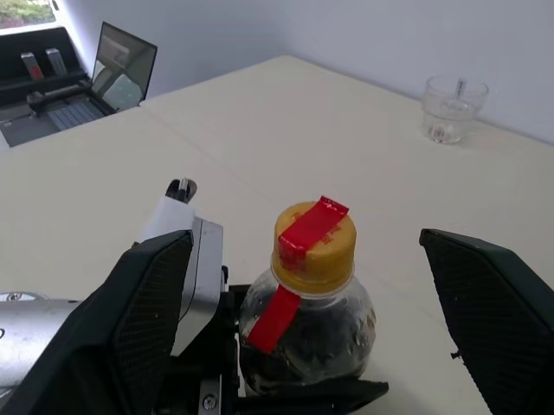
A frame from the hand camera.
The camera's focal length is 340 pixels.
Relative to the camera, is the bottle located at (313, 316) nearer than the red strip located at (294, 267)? no
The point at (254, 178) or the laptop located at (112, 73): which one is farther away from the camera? the laptop located at (112, 73)
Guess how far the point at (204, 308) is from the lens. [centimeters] ~11.5 centimeters
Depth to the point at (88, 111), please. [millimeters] ~976 millimeters
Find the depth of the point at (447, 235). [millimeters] ~92 millimeters
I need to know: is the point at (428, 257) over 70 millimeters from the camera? yes
